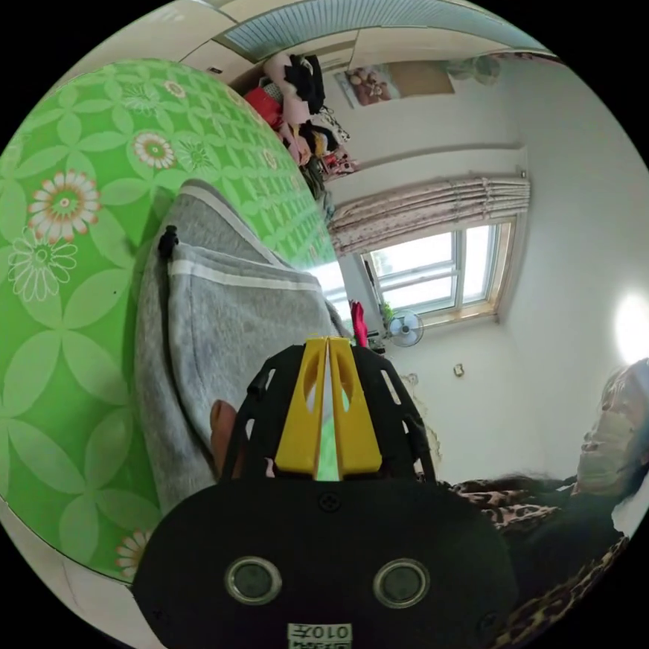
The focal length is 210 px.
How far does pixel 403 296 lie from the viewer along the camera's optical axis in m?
3.816

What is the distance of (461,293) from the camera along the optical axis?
3.528m

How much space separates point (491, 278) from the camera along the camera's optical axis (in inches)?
124.45

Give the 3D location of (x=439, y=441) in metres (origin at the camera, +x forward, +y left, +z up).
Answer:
(2.618, -1.804, -1.778)

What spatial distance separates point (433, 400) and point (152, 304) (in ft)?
12.395

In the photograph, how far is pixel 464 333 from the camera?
3587mm

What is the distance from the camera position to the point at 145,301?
14.8 cm

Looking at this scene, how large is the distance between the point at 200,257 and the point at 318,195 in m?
2.191

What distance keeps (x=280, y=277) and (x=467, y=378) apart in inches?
151.94

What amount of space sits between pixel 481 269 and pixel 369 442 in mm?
4406

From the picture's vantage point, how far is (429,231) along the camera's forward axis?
2.355 m

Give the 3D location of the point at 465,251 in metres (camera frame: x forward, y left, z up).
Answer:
(2.916, -2.340, 1.253)

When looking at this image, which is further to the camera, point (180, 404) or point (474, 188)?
point (474, 188)

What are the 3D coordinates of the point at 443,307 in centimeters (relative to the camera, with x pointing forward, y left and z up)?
(383.4, -241.6, 37.5)

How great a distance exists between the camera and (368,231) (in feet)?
7.728

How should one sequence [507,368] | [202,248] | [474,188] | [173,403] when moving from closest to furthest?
[173,403] → [202,248] → [474,188] → [507,368]

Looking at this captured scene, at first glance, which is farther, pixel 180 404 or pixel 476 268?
pixel 476 268

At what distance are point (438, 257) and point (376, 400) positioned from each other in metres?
3.826

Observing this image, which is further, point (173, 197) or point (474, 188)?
point (474, 188)

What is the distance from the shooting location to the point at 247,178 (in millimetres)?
408

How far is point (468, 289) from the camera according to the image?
3.570 m

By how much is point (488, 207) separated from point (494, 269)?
59.96 inches

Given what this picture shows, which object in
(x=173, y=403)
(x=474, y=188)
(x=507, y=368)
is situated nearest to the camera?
(x=173, y=403)
